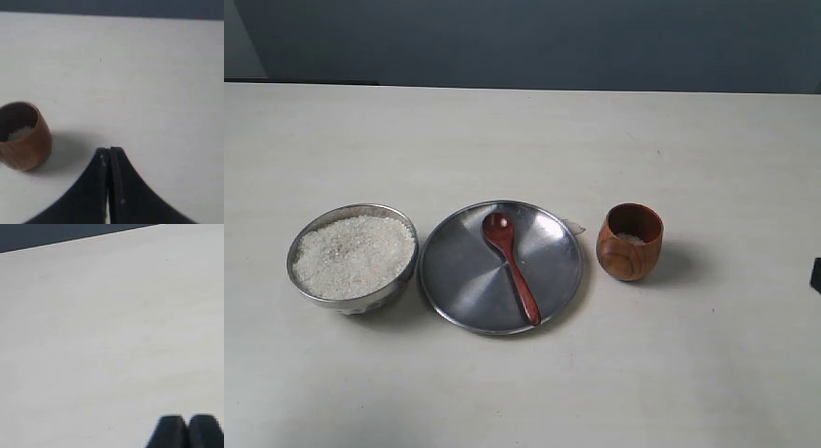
between the surface at <76, 373> and the surface at <154, 289> which is further from camera
a) the surface at <154, 289> b) the surface at <76, 373>
a
The surface at <159, 267> — depth?
a) 81.4 centimeters b) 57.1 centimeters
b
Find the depth of the surface at <83, 416>.
a) 75.9 centimeters b) 39.7 centimeters
b
distance camera the surface at <75, 367>
a) 84.8 centimeters b) 45.1 centimeters c) 299.9 centimeters d) 159.4 centimeters
b
Give the depth of the surface at <214, 392> relative to the camera.
a) 38.1 centimeters b) 19.4 centimeters c) 74.6 centimeters d) 146.3 centimeters
a
I'd like the distance from the camera to the surface at <211, 430>.
a) 5.5 centimeters b) 10.5 centimeters
b
